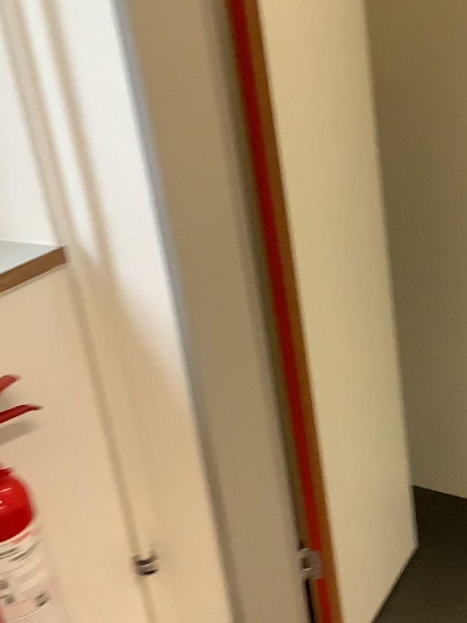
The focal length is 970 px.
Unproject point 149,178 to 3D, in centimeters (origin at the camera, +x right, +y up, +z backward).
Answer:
(-12, 19, -140)

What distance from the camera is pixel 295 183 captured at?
5.34ft

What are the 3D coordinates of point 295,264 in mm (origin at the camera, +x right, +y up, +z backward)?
(106, 80, -1650)

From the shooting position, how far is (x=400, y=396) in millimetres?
2336

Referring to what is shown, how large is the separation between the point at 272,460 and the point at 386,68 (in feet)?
2.93

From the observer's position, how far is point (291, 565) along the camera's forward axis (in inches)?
72.0

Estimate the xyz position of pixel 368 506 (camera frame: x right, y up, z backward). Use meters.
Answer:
(0.28, -0.41, -2.01)

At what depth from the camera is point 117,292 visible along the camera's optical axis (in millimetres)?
1540

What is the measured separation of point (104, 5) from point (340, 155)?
0.59 m

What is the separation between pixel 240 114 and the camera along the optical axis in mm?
1524

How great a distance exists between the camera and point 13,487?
142 centimetres

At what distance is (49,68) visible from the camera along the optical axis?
1435 mm

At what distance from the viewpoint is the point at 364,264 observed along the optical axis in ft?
6.31

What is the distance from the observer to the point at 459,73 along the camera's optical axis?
76.9 inches
